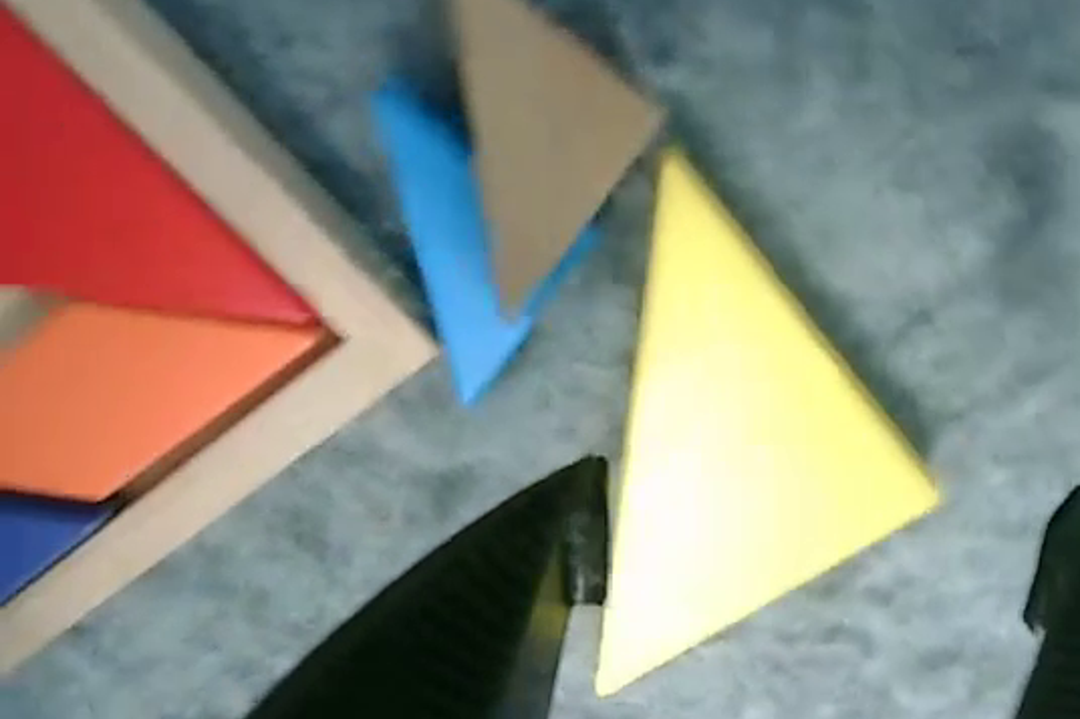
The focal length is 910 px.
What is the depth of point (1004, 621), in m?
0.160
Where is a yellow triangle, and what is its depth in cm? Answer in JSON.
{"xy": [768, 468], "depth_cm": 14.0}
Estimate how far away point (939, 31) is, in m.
0.122
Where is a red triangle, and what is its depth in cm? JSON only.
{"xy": [101, 224], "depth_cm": 12.3}
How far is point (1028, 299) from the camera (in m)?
0.136
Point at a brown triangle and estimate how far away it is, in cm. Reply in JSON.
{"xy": [561, 125], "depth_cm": 11.5}
